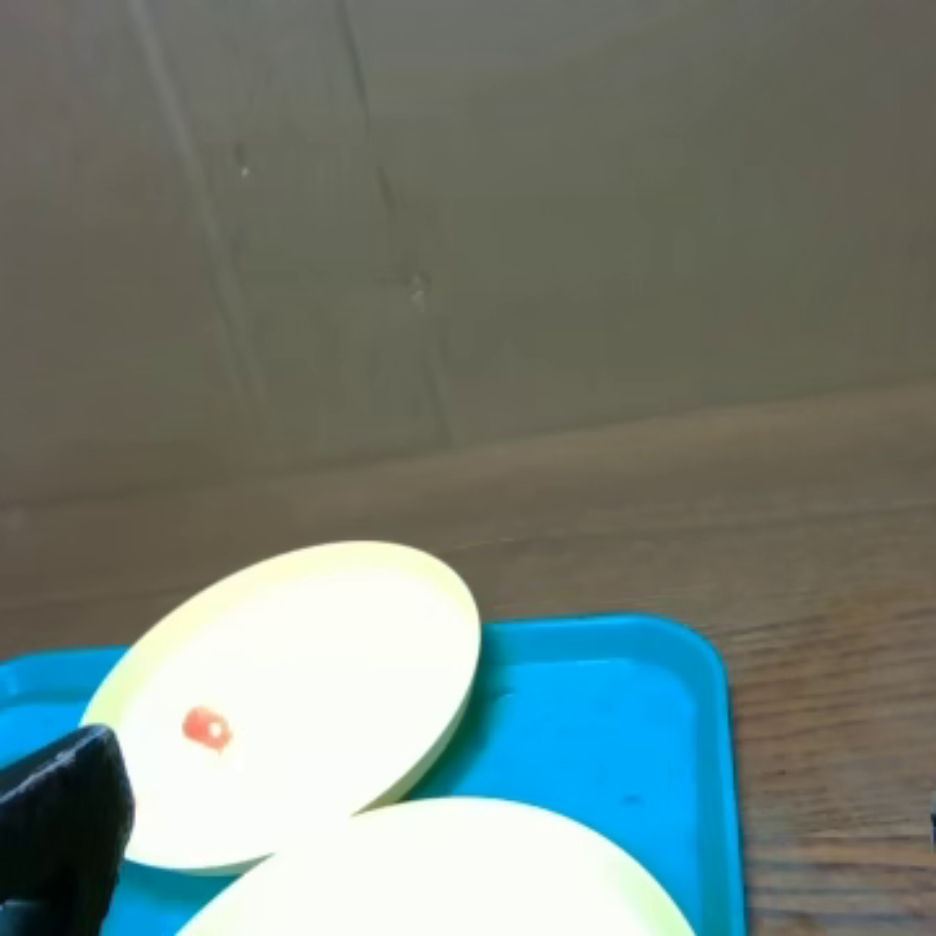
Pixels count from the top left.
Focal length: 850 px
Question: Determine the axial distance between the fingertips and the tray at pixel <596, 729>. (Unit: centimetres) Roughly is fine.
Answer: 20 centimetres.

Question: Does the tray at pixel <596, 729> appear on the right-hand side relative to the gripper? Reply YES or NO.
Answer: YES.

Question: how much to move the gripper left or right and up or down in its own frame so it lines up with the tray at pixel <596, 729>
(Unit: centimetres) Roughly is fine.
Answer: Right 3 centimetres, then down 17 centimetres.

